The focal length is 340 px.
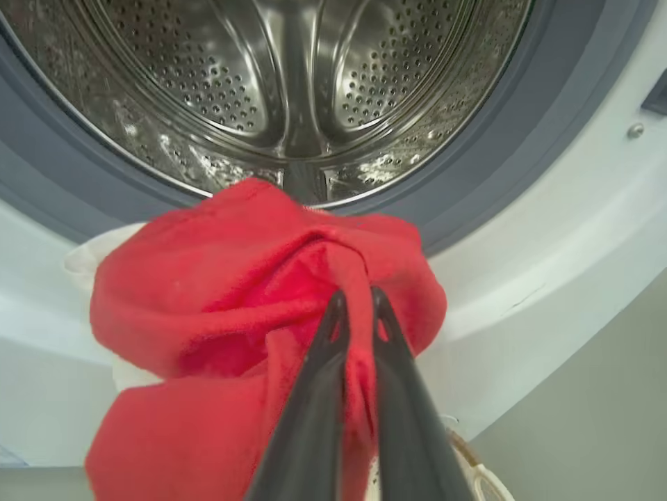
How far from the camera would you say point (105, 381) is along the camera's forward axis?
10.48 inches

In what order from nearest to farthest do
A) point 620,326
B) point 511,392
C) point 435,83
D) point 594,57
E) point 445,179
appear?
1. point 594,57
2. point 445,179
3. point 511,392
4. point 435,83
5. point 620,326

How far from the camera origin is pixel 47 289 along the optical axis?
0.218 metres

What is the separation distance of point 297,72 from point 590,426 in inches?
28.15

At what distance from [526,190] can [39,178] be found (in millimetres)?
266

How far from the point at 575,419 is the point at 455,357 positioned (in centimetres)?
42.7

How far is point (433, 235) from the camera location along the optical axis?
21.4cm

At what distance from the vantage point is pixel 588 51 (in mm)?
143

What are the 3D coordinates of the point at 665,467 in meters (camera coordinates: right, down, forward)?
(0.532, 0.350, 0.490)

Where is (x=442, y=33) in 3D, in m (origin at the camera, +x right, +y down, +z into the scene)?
(0.148, -0.297, 0.441)

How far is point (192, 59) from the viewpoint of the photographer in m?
0.429

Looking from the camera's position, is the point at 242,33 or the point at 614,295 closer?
the point at 614,295

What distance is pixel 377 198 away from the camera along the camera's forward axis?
0.863 ft

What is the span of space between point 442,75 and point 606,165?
343 mm

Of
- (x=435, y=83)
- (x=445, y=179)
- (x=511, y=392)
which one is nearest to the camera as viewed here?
(x=445, y=179)

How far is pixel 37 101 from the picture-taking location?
196 mm

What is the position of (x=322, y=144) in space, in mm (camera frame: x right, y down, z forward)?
(-16, -163, 519)

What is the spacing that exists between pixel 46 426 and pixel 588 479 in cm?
67.1

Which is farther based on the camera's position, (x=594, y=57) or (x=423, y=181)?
(x=423, y=181)

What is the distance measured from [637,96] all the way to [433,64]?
1.173ft

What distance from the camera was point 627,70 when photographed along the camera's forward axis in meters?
0.152

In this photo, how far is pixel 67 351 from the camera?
236 millimetres

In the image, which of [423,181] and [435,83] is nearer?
[423,181]
